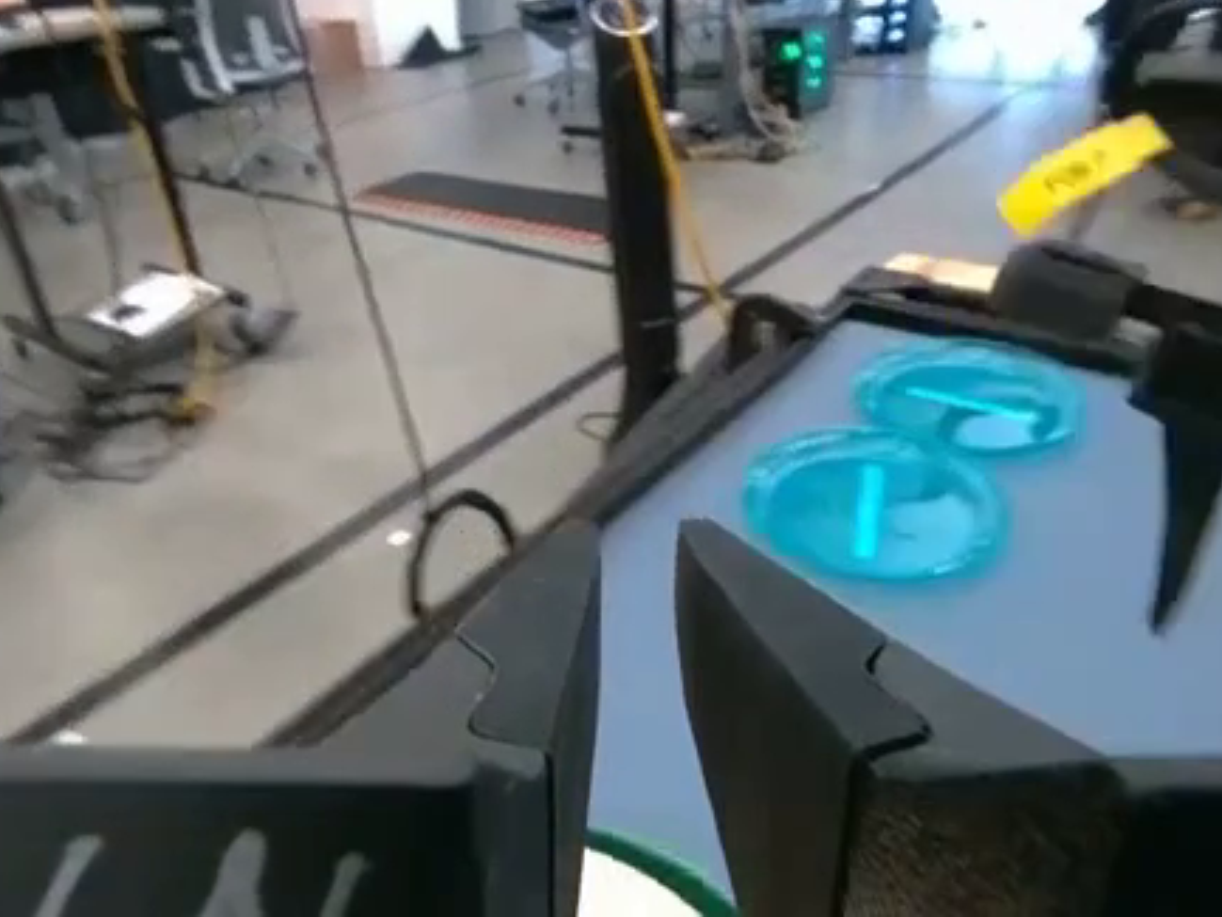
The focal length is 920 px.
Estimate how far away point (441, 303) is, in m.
3.159
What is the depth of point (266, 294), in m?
3.333
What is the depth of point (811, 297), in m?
2.863
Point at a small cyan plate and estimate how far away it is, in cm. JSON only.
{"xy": [873, 509], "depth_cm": 56.2}
